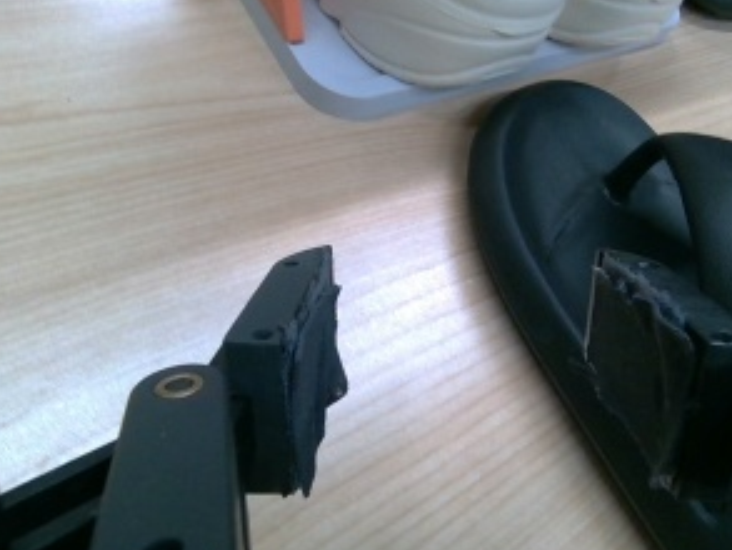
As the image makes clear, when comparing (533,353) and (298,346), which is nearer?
(298,346)

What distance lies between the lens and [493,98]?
0.788 ft

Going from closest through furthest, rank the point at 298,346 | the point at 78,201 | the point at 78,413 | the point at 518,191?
the point at 298,346 < the point at 78,413 < the point at 78,201 < the point at 518,191

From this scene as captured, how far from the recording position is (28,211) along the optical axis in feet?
0.541

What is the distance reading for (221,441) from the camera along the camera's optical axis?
62 mm

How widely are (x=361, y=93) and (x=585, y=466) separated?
15.4 centimetres

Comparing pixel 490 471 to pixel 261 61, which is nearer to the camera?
pixel 490 471

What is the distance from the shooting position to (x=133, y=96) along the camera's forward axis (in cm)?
19.2

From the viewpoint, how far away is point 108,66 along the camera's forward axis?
195mm

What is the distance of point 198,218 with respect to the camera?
6.99 inches

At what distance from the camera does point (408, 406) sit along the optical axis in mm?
167

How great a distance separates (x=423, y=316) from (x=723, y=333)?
0.382 feet

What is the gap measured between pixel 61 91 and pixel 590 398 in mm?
198

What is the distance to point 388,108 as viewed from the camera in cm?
21.6

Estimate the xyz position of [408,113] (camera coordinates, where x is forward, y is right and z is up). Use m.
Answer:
(0.222, 0.018, 0.066)

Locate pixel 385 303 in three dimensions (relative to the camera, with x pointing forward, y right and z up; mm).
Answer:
(181, 7, -10)

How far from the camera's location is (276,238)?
182mm

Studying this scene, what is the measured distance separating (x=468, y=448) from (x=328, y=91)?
13.5 cm

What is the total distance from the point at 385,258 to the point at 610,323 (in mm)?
102

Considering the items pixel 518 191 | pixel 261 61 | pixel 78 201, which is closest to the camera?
pixel 78 201

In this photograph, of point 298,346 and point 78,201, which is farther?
point 78,201

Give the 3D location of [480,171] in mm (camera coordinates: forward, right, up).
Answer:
(198, 43, 38)

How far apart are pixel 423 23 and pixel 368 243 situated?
0.079 metres
